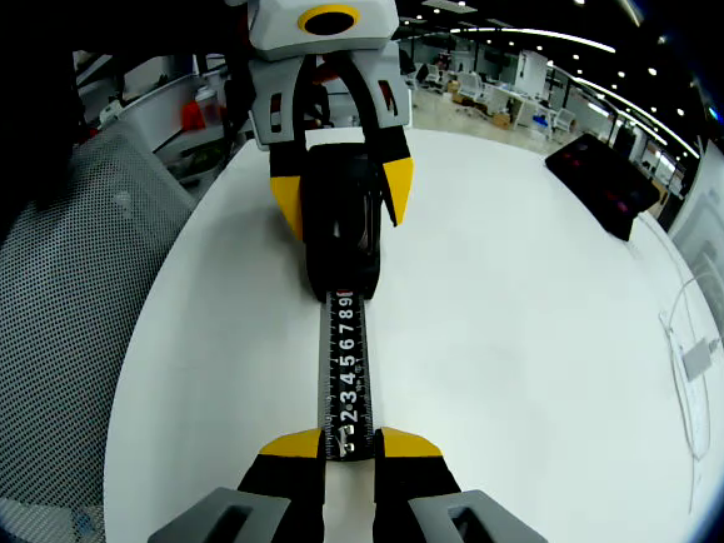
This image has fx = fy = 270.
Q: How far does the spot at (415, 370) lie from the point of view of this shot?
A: 0.138 m.
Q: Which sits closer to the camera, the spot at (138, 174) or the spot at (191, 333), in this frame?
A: The spot at (191, 333).
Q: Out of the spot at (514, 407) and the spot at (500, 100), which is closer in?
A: The spot at (514, 407).
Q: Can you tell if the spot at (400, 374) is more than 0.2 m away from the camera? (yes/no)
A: No.
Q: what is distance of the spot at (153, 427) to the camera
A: 0.103 m.
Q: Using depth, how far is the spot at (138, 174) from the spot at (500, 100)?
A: 4.540 m.
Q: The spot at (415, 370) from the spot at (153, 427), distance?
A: 0.166 m.
